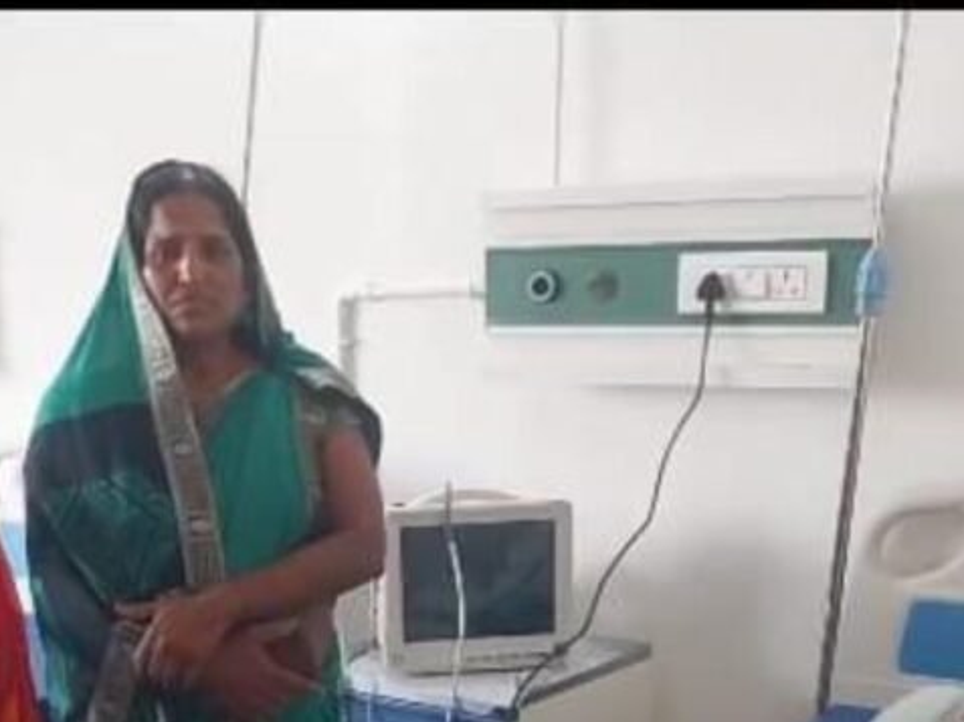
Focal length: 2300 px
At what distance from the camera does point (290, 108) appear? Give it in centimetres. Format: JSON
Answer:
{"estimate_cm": 426}
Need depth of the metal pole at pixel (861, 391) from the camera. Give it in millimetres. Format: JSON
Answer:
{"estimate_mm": 3570}
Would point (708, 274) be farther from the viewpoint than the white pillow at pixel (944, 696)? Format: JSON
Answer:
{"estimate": true}
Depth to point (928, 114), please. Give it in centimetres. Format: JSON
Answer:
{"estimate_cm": 357}
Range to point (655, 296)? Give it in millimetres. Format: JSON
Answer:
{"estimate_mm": 3758}
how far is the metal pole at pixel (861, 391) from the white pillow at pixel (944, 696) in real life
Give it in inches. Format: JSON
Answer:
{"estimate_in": 24}
